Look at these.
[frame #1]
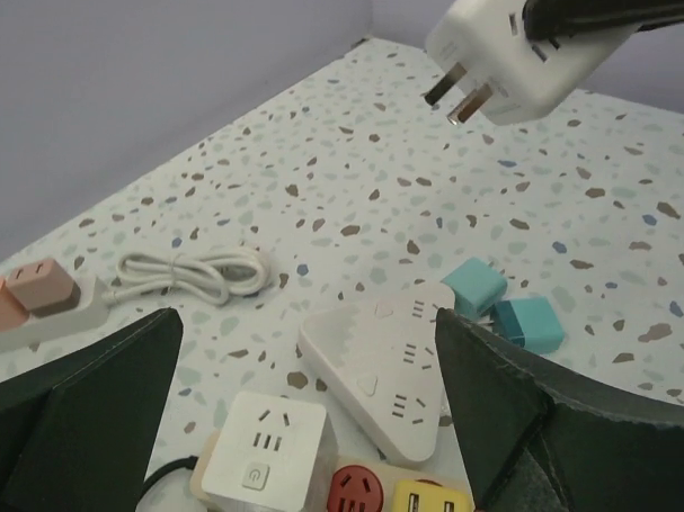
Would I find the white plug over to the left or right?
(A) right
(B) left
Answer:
(A)
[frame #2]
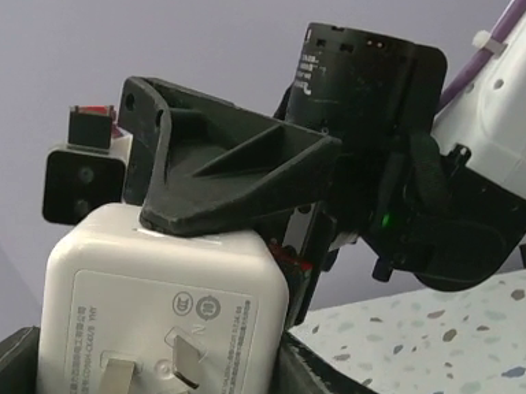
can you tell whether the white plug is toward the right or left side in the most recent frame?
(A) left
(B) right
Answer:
(A)
